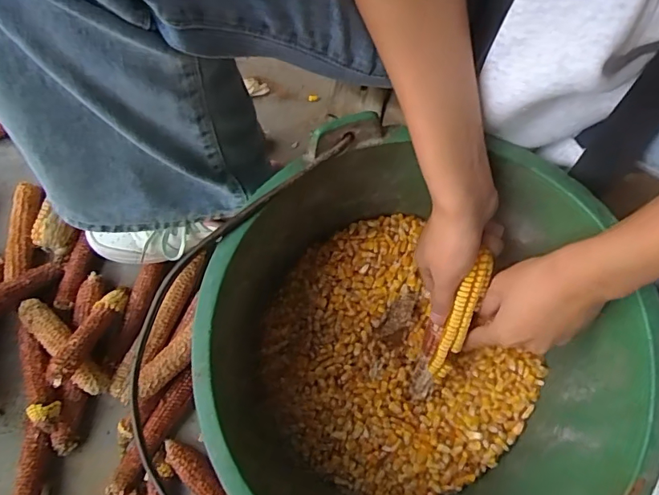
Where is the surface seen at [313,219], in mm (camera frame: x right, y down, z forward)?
(-15, -26, 444)

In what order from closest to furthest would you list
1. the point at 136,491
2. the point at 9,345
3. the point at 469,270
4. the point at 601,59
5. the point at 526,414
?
the point at 601,59 < the point at 469,270 < the point at 526,414 < the point at 136,491 < the point at 9,345

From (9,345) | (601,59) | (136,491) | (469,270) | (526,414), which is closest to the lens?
(601,59)

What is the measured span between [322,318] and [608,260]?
0.823ft

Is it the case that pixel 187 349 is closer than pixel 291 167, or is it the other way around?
pixel 291 167

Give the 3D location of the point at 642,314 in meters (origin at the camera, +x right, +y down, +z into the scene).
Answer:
(0.206, 0.044, 0.331)

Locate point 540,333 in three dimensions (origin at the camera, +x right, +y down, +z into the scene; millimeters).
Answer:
(152, 62, 357)

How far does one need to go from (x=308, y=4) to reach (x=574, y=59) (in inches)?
6.07

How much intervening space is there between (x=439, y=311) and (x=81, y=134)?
0.31 m

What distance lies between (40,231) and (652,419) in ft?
1.98

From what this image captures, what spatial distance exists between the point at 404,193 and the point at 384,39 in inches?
6.39

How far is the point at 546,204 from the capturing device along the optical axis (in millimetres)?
375

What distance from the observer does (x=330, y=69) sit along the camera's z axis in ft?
1.13

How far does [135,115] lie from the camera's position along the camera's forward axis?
1.029 feet

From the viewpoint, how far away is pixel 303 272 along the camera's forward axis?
0.47 metres

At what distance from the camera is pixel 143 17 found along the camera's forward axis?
0.24 meters

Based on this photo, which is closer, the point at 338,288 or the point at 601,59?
the point at 601,59

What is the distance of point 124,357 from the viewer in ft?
1.70

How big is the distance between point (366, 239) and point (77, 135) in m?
0.26

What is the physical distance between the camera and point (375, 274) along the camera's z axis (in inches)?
18.19

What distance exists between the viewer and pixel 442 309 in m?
0.40

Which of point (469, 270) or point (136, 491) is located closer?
point (469, 270)

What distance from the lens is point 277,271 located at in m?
0.45
